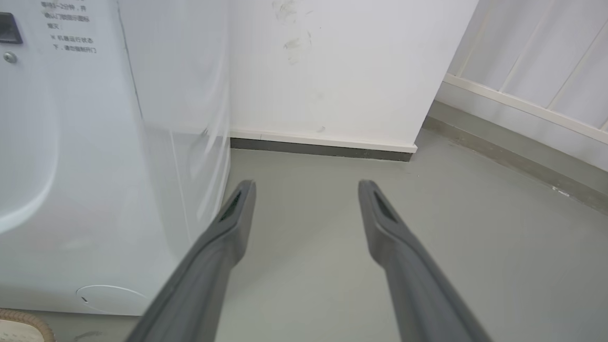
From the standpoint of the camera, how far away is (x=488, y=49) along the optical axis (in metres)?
1.293

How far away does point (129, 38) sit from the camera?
0.626ft

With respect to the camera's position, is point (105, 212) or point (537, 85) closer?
point (105, 212)

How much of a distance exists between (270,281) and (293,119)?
21.23 inches

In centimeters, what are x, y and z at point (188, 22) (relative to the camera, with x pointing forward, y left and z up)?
(32.5, 14.6, 18.7)

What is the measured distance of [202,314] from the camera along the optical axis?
0.063m

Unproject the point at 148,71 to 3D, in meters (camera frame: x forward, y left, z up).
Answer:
(0.227, 0.137, 0.088)

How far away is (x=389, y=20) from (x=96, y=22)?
0.764 meters

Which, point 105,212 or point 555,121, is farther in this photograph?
point 555,121

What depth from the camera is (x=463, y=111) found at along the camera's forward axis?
1.466 metres

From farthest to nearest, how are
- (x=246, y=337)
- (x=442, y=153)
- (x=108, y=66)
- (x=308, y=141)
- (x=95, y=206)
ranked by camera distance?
(x=442, y=153) > (x=308, y=141) > (x=246, y=337) > (x=95, y=206) > (x=108, y=66)

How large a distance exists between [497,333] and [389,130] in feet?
2.171

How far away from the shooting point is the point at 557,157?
1145 mm

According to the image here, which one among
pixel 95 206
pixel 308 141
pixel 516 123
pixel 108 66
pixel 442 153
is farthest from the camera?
pixel 516 123

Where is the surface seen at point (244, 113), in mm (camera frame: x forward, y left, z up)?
(878, 200, 194)

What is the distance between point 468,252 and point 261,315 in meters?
0.567

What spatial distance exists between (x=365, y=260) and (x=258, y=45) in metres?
0.660

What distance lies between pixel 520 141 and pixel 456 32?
2.573 feet

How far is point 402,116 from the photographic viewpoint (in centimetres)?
92.7

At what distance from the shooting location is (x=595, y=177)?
1.055m

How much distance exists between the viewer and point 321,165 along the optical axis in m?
0.945

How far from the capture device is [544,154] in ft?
3.771

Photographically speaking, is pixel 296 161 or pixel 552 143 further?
pixel 552 143
